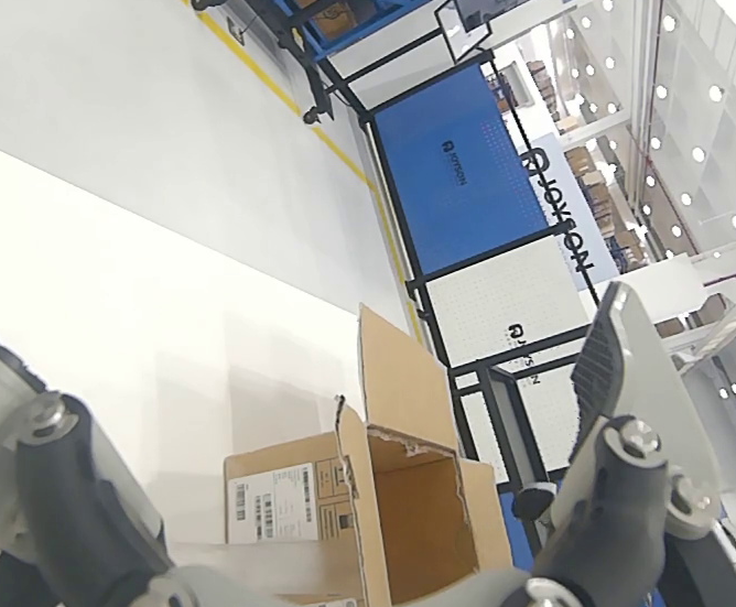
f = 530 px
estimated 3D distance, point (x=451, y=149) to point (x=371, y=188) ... 0.68 m
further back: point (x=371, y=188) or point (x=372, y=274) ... point (x=371, y=188)
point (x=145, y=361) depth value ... 0.49 m
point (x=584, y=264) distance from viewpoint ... 3.34 m
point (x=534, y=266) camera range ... 3.45 m
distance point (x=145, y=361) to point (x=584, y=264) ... 3.27 m
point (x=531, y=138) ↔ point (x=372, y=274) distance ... 1.69 m
